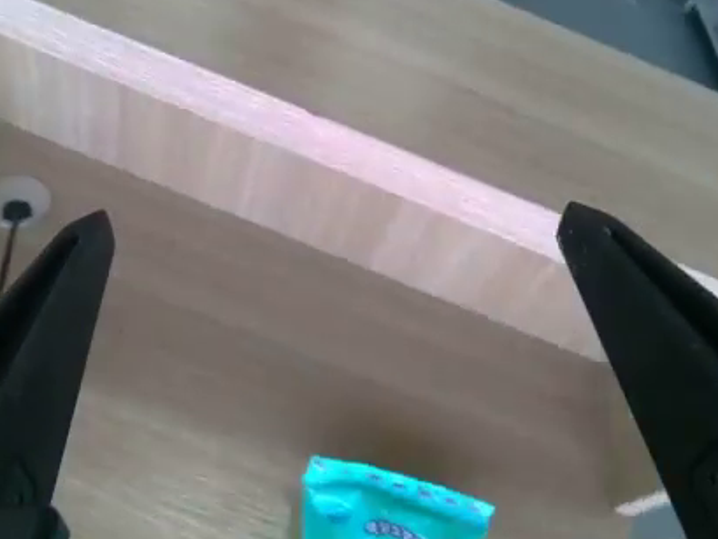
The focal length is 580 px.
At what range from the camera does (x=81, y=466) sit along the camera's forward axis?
391mm

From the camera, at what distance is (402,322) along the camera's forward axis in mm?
592

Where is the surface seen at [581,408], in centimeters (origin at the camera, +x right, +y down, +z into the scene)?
(22.3, 14.0, 61.1)

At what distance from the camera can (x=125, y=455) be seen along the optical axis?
1.337 feet

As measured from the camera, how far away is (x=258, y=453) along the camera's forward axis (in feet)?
1.477

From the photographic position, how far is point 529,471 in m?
0.544

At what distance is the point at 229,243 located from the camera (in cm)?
56.2

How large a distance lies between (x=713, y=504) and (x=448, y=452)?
0.456 m

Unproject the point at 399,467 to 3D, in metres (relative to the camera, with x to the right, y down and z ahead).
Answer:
(0.032, 0.168, 0.494)

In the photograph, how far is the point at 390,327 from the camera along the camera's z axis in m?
0.581

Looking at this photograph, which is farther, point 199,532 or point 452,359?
point 452,359

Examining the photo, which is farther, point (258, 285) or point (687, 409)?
point (258, 285)

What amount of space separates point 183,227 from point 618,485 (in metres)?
0.480

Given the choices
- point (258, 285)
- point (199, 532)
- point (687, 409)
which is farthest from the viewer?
point (258, 285)

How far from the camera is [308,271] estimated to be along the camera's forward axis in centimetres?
58.0

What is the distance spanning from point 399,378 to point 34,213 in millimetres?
373

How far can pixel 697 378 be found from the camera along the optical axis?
0.288ft

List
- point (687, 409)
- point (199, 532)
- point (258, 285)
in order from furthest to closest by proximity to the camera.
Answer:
point (258, 285) → point (199, 532) → point (687, 409)

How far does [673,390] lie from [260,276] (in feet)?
1.581

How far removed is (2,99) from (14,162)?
0.198 feet

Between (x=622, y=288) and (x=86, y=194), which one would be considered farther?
(x=86, y=194)

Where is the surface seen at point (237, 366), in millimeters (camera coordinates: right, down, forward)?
(-106, 84, 489)

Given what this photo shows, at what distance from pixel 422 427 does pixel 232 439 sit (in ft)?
0.571
